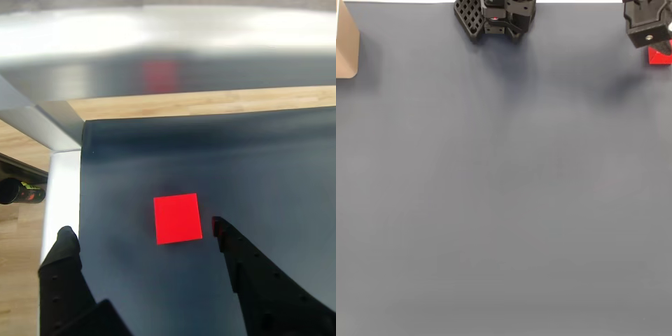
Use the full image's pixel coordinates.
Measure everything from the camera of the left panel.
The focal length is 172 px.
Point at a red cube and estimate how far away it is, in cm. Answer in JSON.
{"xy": [178, 219], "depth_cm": 11.5}
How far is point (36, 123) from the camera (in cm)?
11.6
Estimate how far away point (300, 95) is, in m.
1.104
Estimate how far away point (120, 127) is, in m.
0.165
